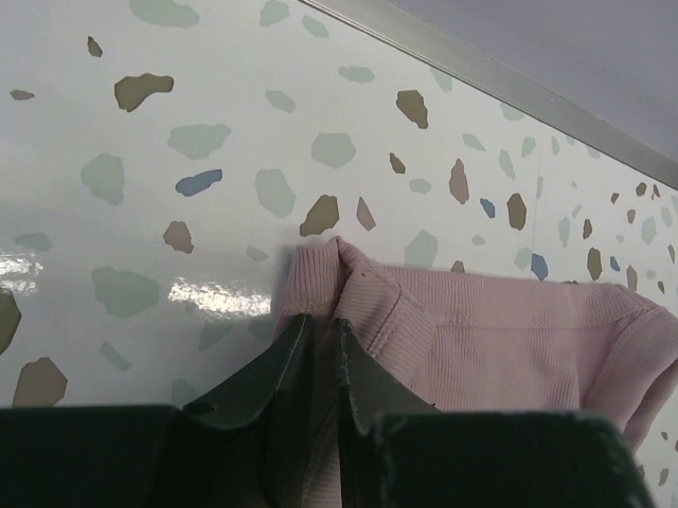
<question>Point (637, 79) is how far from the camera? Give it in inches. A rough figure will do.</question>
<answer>9 in</answer>
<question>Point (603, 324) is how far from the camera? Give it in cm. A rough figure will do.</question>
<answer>22 cm</answer>
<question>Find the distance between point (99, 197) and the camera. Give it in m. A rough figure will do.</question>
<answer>0.13 m</answer>
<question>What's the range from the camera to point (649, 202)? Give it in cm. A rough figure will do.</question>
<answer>27 cm</answer>
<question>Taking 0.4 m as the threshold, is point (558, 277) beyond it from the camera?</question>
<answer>no</answer>
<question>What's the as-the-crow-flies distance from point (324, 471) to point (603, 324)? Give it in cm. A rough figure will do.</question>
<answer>17 cm</answer>
